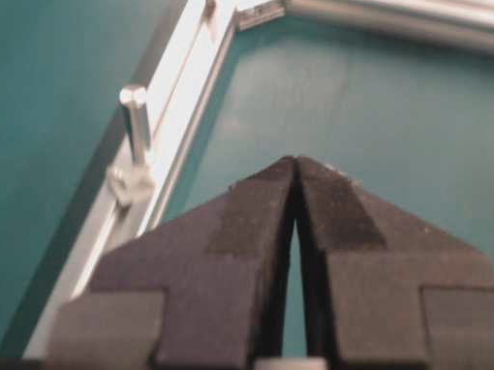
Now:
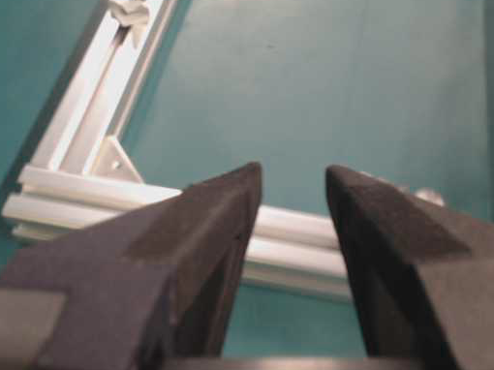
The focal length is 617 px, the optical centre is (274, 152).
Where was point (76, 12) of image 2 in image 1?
[72, 160]
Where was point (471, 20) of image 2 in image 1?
out of view
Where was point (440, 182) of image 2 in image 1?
out of view
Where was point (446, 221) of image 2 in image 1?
on the gripper
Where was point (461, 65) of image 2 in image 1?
out of view
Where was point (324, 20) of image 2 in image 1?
[362, 176]
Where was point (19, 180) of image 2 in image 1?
out of view
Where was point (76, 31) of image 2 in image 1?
[70, 187]
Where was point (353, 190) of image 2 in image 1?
on the gripper
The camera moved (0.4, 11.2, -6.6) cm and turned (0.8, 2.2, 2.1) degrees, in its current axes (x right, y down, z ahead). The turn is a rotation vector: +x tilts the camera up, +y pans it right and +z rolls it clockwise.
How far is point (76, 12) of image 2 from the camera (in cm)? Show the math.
In image 1: (72, 160)
Lens distortion: small
With the camera's turn undone = (72, 160) rotated by (-0.8, -2.2, -2.1) degrees = (46, 177)
Shift in y = 177 - 12 = 165 px
Pixels from centre = 177 - 152 = 25 px
Depth = (focal length * move down - pixels from centre * move ahead) / shift = (617 * 11.2 - 25 * (-6.6)) / 165 = (6910.4 - (-165)) / 165 = 7075.4 / 165 = 42.9 cm
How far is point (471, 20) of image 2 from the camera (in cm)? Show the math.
In image 1: out of view, so can't triangulate
Estimated depth ≈ 45.0 cm
